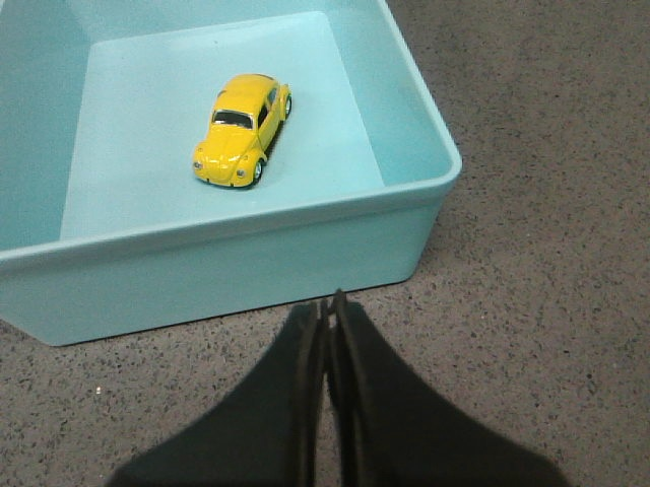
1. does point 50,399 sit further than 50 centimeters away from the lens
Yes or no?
no
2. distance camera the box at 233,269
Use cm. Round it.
approximately 25 centimeters
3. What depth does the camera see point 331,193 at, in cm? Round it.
approximately 34 centimeters
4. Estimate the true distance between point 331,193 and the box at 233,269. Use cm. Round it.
approximately 12 centimeters
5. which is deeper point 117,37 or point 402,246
point 117,37
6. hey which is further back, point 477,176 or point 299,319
point 477,176
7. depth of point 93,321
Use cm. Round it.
approximately 27 centimeters
